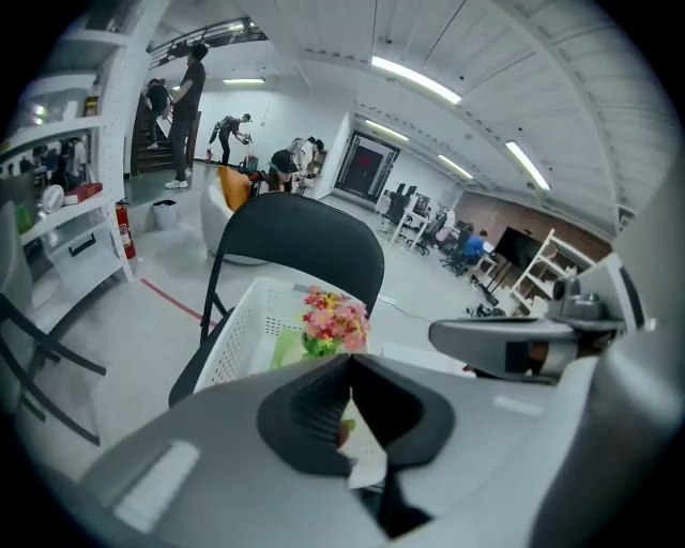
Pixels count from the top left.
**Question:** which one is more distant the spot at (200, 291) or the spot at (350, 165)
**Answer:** The spot at (350, 165) lies farther out.

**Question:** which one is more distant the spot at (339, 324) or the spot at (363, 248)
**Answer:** The spot at (363, 248) lies farther out.

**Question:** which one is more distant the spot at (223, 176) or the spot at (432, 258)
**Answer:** The spot at (432, 258) lies farther out.

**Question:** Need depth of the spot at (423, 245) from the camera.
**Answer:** The camera is 367.4 centimeters from the spot at (423, 245).

